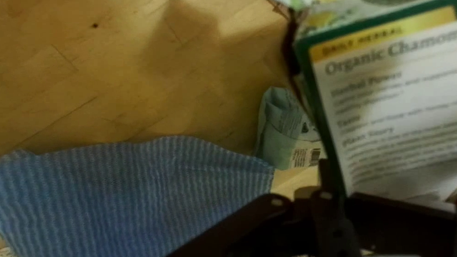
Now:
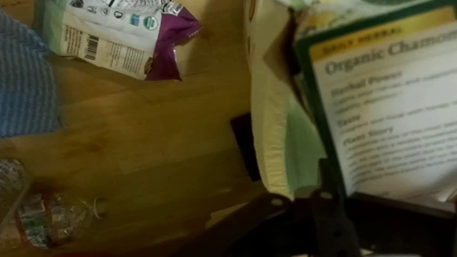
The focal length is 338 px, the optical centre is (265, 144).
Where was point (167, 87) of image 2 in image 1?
hidden
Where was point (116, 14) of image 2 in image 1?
hidden
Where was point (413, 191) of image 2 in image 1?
moved
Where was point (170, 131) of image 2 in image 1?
hidden
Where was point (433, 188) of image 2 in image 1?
moved
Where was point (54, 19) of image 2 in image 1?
[284, 148]
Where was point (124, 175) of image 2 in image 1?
hidden
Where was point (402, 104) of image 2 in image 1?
moved
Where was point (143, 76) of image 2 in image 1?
hidden
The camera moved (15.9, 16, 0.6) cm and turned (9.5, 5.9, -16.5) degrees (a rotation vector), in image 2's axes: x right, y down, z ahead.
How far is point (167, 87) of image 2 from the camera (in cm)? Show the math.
Match in image 1: hidden, so can't triangulate
Depth: about 39.8 cm
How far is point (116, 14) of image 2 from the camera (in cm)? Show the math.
Match in image 1: hidden, so can't triangulate
Depth: about 29.4 cm
